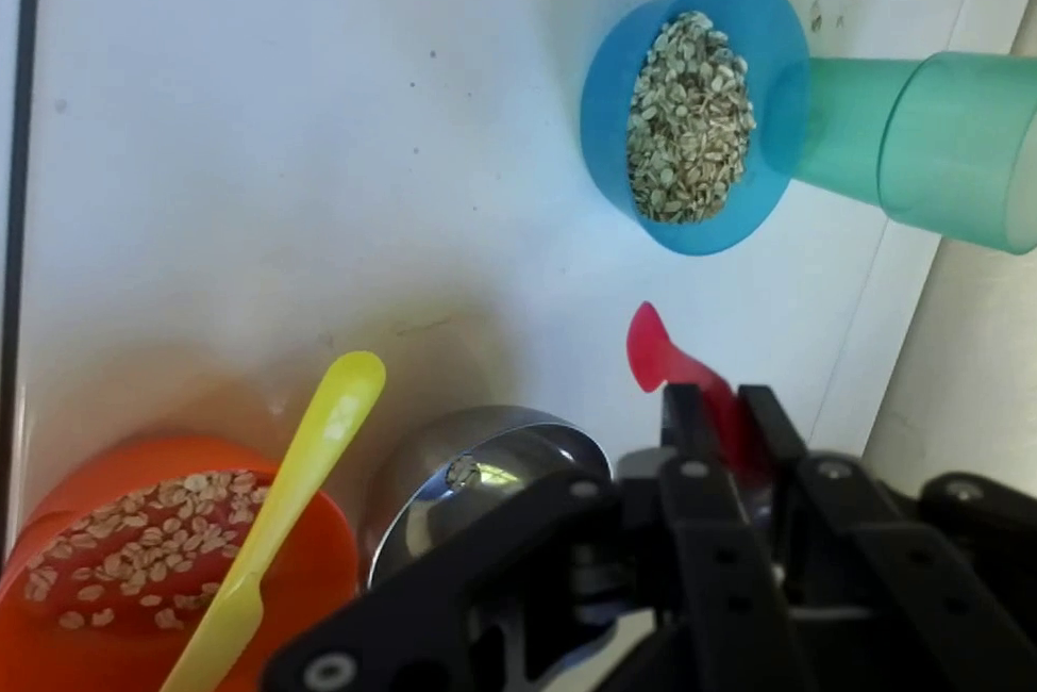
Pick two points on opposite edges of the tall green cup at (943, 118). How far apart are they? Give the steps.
True span ≈ 7.7 cm
Edges: (917, 226), (960, 54)
Span in the image = √((960 − 917)² + (226 − 54)²) = 177 px
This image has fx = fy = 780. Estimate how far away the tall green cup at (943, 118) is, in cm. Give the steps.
Distance from the camera = focal length × true span ÷ span in the image = 780 × 7.7 ÷ 177 = 33.9 cm
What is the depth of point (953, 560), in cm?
9.8
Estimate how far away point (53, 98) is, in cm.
23.4
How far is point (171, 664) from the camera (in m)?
0.298
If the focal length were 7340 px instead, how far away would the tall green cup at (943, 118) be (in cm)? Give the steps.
Distance from the camera = focal length × true span ÷ span in the image = 7340 × 7.7 ÷ 177 = 319.3 cm
